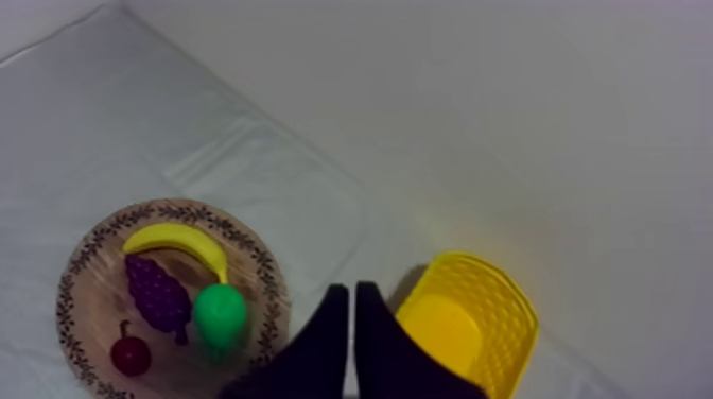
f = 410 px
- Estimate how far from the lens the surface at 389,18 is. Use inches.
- 19.4 inches, roughly.
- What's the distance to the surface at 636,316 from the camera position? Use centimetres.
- I'd estimate 50.8 centimetres.
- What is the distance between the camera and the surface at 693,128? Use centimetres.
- 34.9 centimetres, roughly.
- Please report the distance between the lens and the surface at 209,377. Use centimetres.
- Maybe 42.9 centimetres.
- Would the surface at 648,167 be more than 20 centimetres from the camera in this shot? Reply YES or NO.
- YES
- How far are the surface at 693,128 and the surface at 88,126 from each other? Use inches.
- Approximately 32.8 inches.
